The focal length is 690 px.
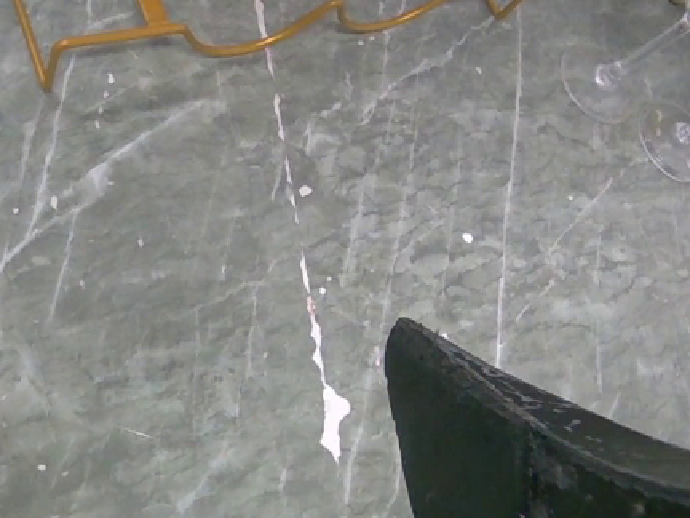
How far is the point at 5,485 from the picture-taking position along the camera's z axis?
28.5 cm

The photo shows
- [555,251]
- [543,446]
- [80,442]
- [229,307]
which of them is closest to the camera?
[543,446]

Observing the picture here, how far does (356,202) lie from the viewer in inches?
16.56

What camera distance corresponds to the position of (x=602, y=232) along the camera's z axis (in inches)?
20.04

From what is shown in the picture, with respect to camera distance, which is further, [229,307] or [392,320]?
[392,320]

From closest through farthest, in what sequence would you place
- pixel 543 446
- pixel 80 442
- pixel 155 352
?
1. pixel 543 446
2. pixel 80 442
3. pixel 155 352

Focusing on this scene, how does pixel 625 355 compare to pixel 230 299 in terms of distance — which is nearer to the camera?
pixel 230 299

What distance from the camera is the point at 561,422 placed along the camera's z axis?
95 mm

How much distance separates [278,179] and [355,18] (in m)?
0.14

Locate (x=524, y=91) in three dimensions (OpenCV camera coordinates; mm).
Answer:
(124, -119, 518)

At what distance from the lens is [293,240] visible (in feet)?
1.28

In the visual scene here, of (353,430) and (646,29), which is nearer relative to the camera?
(353,430)

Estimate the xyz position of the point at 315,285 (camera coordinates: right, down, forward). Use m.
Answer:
(-0.018, 0.015, 0.390)

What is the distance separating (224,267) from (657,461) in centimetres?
30.1

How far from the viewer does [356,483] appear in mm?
367

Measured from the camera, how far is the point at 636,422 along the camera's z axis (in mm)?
470

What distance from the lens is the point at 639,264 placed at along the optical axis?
51.6 centimetres

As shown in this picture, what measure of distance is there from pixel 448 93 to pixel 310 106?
4.22 inches

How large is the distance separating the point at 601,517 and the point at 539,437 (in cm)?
1.6

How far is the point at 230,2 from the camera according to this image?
422 mm

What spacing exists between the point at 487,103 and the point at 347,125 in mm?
117

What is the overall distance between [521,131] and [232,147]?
0.22 meters

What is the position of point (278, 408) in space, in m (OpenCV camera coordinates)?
(-0.035, 0.077, 0.358)
